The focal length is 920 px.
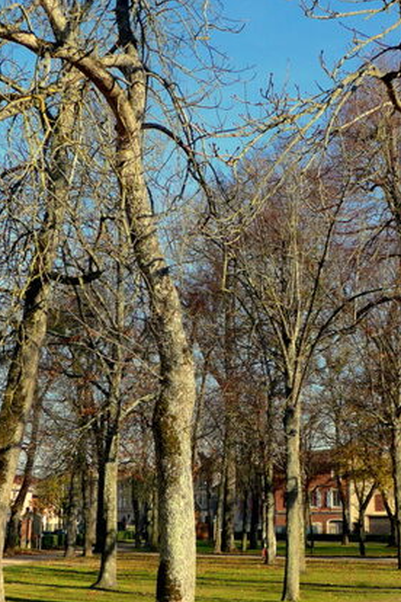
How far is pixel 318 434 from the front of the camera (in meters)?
39.1

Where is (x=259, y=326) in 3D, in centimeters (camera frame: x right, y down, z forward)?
(161, 69, 2519)

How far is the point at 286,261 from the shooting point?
21825mm

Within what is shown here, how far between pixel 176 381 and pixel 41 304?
686cm

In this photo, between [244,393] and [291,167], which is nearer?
[291,167]

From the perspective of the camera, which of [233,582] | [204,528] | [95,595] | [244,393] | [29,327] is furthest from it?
[204,528]

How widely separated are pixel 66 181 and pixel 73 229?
543mm

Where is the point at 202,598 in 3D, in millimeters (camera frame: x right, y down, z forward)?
(45, 6458, 20052)

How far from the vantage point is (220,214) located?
35.6 ft

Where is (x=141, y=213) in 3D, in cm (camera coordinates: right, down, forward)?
(-61, -91, 951)

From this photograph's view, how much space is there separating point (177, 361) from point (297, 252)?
11.8 metres

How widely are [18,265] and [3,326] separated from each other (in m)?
2.35

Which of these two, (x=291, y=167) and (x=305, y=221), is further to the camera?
(x=305, y=221)

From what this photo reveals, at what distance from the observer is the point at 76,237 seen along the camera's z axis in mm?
10444

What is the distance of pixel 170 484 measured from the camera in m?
8.88

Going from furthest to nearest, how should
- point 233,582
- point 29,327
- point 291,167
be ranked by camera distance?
point 233,582 > point 29,327 > point 291,167

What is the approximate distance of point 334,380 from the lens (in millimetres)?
34609

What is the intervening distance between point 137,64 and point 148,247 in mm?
2071

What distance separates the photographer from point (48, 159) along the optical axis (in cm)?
880

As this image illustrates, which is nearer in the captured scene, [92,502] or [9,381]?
[9,381]

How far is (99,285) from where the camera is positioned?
72.4ft

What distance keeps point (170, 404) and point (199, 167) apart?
2.76 meters

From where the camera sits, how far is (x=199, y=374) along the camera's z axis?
111 feet
